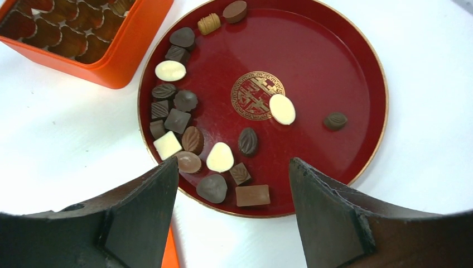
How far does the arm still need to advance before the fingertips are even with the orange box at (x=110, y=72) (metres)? 0.173 m
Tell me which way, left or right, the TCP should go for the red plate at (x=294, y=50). Right
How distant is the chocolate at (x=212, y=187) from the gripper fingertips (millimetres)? 129 mm
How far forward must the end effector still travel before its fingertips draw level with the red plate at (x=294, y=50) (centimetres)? 21.6 cm
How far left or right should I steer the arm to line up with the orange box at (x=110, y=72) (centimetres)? Left by 15.7 cm
